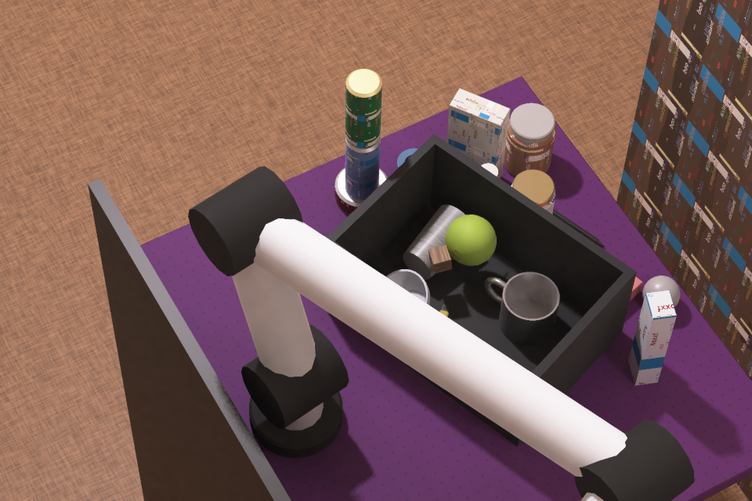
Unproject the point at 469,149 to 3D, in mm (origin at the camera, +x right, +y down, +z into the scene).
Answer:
(146, -158, 3092)

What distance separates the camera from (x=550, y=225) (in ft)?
9.61

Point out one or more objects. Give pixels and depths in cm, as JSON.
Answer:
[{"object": "box", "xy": [652, 337], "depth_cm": 285.5}]

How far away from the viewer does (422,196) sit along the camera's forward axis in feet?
10.12

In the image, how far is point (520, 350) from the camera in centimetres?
299.8

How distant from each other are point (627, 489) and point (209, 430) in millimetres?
662

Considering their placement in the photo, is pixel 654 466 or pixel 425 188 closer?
pixel 654 466

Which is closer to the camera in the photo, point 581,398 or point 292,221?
point 292,221

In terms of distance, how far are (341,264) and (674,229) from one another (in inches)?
48.87

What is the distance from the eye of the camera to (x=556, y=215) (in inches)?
123.13

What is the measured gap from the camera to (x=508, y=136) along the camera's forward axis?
3.11 metres

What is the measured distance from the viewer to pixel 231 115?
4.37 metres

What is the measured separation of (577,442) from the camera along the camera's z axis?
8.315ft

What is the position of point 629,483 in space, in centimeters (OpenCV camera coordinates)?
(32.0, 29.4, 250.4)

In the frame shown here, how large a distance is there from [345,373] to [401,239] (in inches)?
14.14

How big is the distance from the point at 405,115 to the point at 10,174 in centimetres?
86.8

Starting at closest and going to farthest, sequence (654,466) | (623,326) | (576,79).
(654,466) → (623,326) → (576,79)

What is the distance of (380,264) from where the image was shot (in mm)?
3076
